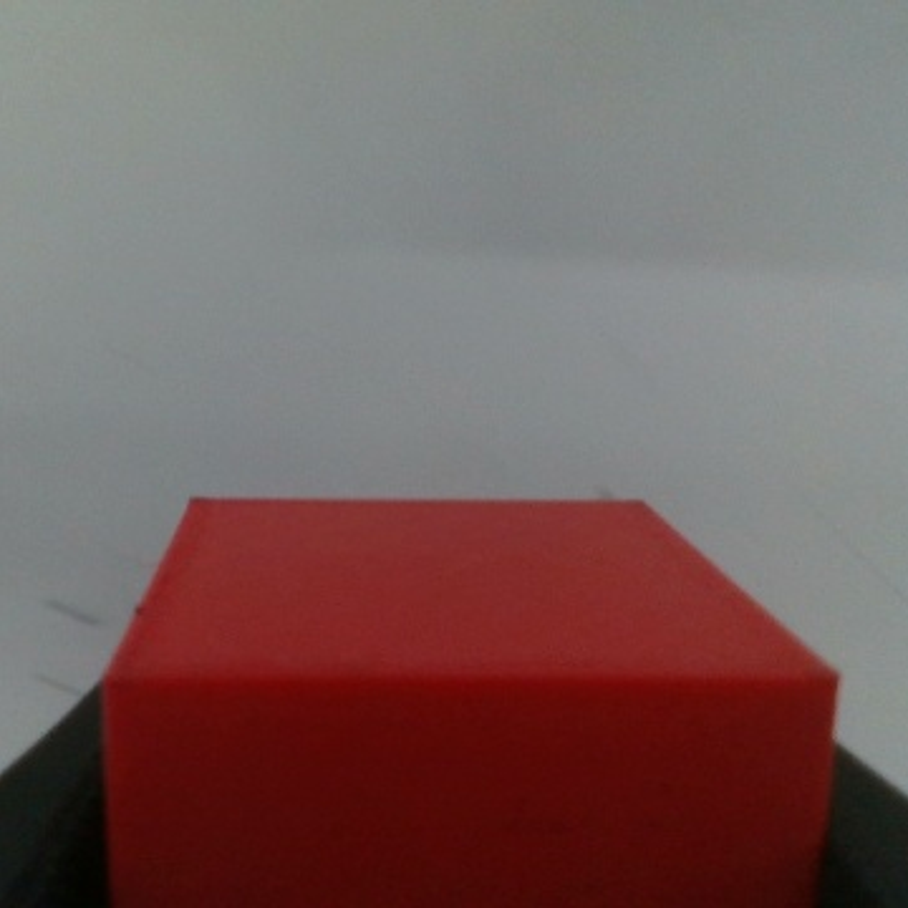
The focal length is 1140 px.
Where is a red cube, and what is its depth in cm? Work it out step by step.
Pixel: (467, 707)
Endpoints: (104, 703), (833, 703)
Span in the image = 833 - 104 = 729 px
True span ≈ 6.1 cm
Depth = focal length · true span / span in the image = 1140 · 6.1 / 729 = 9.5 cm
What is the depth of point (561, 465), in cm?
24.2
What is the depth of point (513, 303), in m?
0.240
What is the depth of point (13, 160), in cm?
23.1
